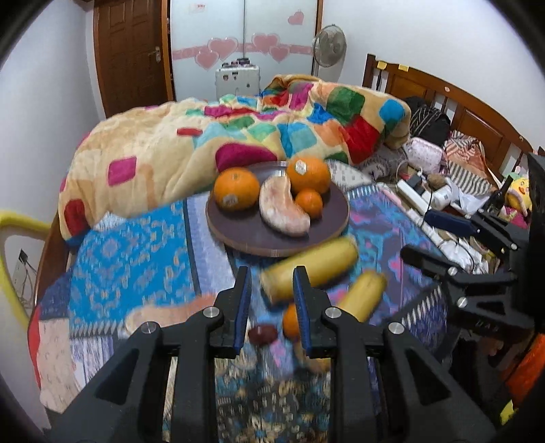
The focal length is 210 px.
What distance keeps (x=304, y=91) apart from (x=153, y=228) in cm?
81.4

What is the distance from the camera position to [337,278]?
0.708 feet

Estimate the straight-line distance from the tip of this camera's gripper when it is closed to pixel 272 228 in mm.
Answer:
134

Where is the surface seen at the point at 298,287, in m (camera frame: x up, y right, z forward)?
(-0.032, 0.012, 0.094)

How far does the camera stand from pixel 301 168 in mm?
268

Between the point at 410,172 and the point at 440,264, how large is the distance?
86.7 cm

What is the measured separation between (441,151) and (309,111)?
0.630 meters

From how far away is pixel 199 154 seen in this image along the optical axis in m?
0.447

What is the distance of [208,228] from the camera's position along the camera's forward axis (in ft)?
0.884

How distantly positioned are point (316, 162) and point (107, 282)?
0.327m

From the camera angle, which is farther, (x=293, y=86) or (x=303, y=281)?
(x=293, y=86)

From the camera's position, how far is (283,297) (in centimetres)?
17.9

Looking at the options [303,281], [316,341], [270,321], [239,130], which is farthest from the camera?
[239,130]

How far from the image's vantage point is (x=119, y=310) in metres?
0.174

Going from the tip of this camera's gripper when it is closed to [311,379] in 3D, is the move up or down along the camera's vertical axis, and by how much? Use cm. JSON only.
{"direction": "down", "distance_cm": 10.1}

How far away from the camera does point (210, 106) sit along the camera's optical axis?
33.14 inches

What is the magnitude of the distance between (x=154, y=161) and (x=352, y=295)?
507 mm

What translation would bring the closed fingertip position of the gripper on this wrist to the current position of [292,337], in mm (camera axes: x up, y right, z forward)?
(-66, 17, 29)

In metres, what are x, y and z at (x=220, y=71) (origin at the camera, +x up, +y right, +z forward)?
(1.166, -0.415, 1.301)

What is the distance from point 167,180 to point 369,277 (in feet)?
1.481

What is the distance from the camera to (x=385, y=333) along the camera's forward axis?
61 millimetres

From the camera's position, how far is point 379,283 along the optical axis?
173 millimetres

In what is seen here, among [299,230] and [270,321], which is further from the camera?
[299,230]

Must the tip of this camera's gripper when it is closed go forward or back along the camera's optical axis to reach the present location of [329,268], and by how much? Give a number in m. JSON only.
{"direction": "forward", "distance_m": 0.064}

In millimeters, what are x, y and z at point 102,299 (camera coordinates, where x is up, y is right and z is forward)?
(-98, -212, 180)

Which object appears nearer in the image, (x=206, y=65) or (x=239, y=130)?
(x=239, y=130)

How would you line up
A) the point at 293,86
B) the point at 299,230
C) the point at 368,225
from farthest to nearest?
the point at 293,86 → the point at 368,225 → the point at 299,230
